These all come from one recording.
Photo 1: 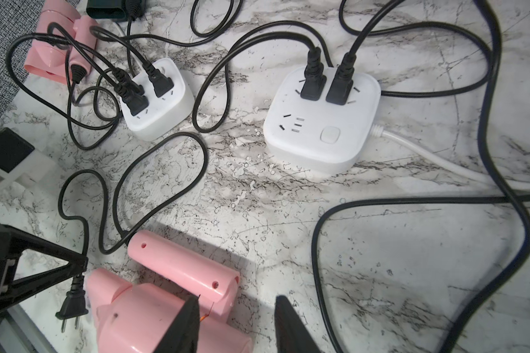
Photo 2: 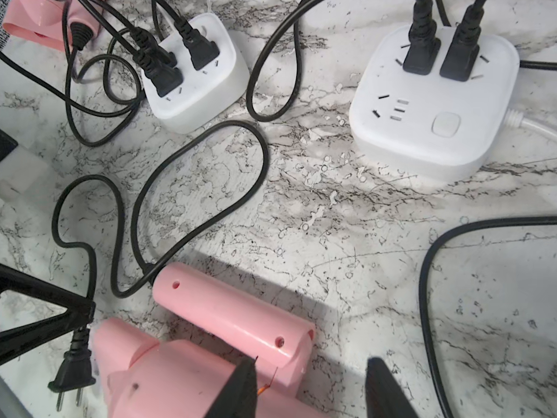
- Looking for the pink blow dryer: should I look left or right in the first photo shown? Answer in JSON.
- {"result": "left"}
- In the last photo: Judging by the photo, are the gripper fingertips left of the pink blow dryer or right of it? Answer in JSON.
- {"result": "right"}
